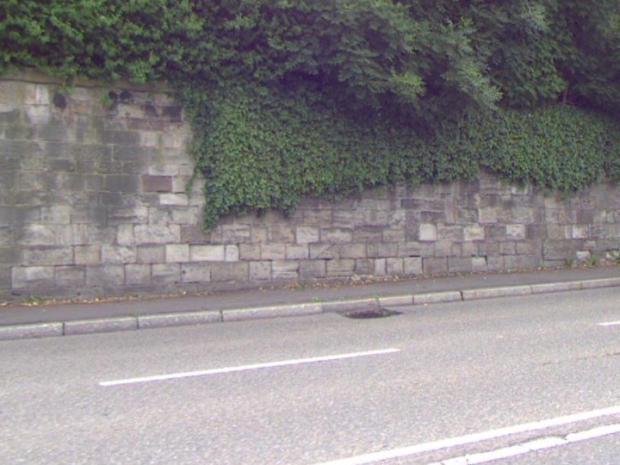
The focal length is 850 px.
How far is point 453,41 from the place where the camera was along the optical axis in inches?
527

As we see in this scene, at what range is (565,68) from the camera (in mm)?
16515

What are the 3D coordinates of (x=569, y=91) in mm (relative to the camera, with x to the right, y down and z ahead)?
(5329, -2776, 17349)

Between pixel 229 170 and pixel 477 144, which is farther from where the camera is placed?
pixel 477 144

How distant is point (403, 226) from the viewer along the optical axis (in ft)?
46.8

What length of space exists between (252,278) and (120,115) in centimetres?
300

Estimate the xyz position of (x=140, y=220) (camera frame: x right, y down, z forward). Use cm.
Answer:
(-237, -18, 1183)

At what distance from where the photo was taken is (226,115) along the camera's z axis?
12306 mm

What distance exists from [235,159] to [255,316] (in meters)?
2.79

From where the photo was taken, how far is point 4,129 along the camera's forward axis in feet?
35.6

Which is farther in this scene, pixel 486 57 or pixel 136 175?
pixel 486 57

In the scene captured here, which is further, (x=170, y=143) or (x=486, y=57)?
(x=486, y=57)

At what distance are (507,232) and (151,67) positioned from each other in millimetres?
7362

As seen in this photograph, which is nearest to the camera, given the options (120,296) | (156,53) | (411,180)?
(120,296)

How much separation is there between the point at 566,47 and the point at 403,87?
4.37 metres

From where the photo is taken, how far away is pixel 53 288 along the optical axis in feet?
36.5

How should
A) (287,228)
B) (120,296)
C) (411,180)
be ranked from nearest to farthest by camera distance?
(120,296) → (287,228) → (411,180)

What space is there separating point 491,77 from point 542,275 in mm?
3457

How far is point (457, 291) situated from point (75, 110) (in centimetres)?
609

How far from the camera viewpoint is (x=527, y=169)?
15901 millimetres

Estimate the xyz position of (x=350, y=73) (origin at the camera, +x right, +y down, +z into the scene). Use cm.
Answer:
(59, -226, 1244)

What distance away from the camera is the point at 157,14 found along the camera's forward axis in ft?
37.2

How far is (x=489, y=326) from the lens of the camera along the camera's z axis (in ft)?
30.5
